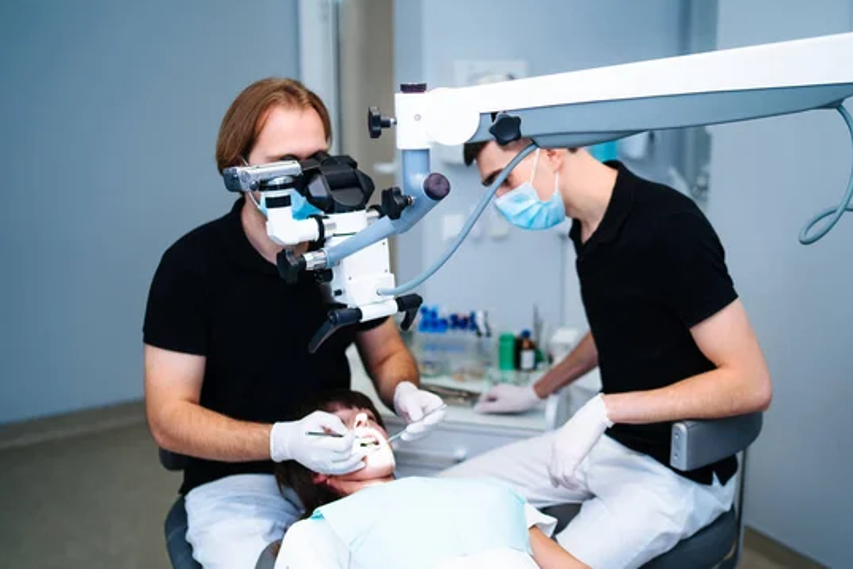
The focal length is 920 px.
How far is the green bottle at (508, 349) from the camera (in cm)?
252.7
